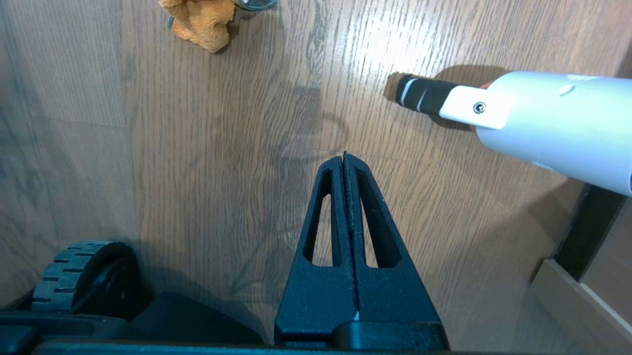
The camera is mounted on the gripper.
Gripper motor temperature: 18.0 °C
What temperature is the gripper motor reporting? The gripper motor is reporting 18.0 °C.
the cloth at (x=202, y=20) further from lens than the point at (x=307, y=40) no
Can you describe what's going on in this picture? A robot's black gripper points out over a wood-grain floor. A crumpled orange-brown cloth lies near the top edge, and a white cylindrical object with a black-tipped end reaches in from the right. A black wheel with a treaded tire is visible at the lower left.
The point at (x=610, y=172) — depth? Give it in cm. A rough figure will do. about 21 cm
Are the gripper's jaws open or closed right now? The gripper is closed, with its two finger tips touching.
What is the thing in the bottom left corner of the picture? A black wheel with a treaded tire
